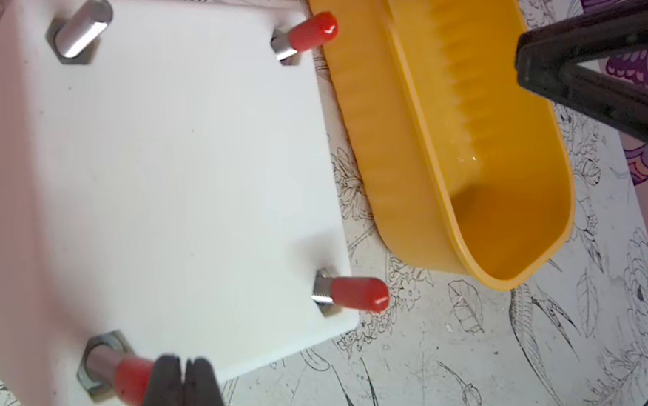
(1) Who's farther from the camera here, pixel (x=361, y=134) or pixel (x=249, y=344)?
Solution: Pixel (x=361, y=134).
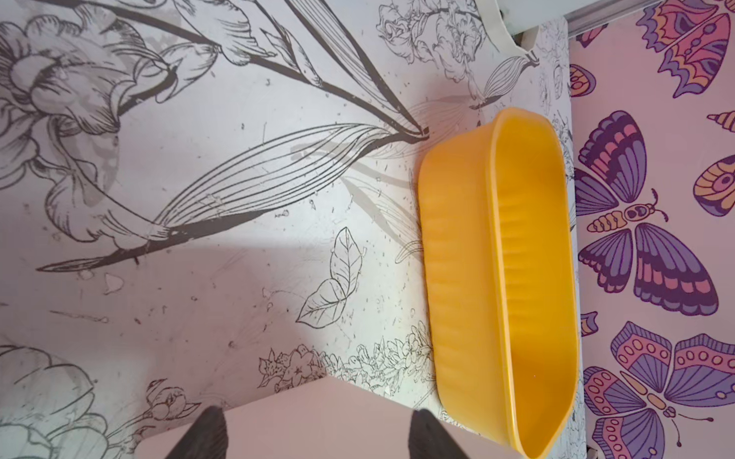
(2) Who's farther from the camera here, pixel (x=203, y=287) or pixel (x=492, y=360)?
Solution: Pixel (x=492, y=360).
